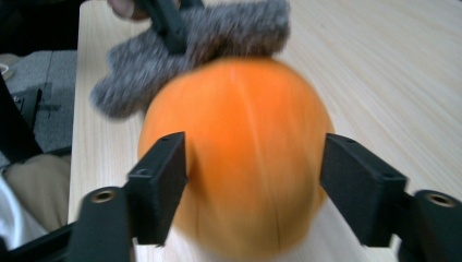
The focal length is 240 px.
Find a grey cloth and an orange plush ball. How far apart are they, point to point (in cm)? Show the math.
Grey cloth: at (240, 30), depth ≈ 13.5 cm
Orange plush ball: at (245, 108), depth ≈ 11.9 cm
Difference in the image plane ≈ 4.6 cm
Depth difference = 13.5 - 11.9 = 1.6 cm
Total distance = sqrt(difference in the image plane^2 + depth difference^2) = sqrt(4.6^2 + 1.6^2) = 4.9 cm
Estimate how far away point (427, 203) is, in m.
0.061
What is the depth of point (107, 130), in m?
0.235
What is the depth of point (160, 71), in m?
0.151
